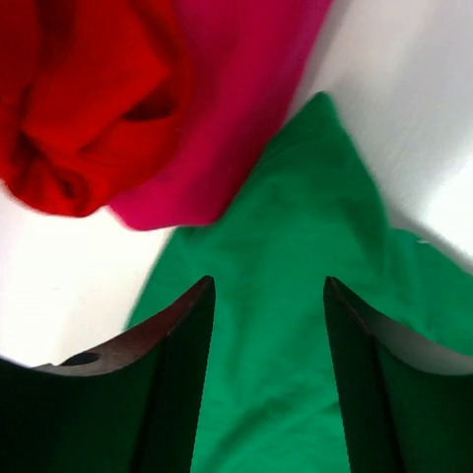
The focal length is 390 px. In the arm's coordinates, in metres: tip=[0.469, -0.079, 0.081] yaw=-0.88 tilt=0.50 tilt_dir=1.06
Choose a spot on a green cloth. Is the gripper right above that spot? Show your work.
Green cloth: pixel (305, 222)
Going straight down, the gripper lands at: (290, 229)
Error right in the picture ≈ 0.008 m
Error up in the picture ≈ 0.005 m
Picture right, in the arm's axes = (cos(yaw), sin(yaw)) = (cos(-0.88), sin(-0.88)) = (0.637, -0.771)
Picture up, in the arm's axes = (-sin(yaw), cos(yaw)) = (0.771, 0.637)
Move = error right × picture right + error up × picture up = 0.008 × (0.637, -0.771) + 0.005 × (0.771, 0.637) = (0.009, -0.003) m
New position = tip + move = (0.469, -0.079) + (0.009, -0.003) = (0.478, -0.082) m
Length of the move = √(0.009² + (-0.003)²) = 0.009 m
Lined up (within 0.02 m)? 0.009 < 0.02, so yes
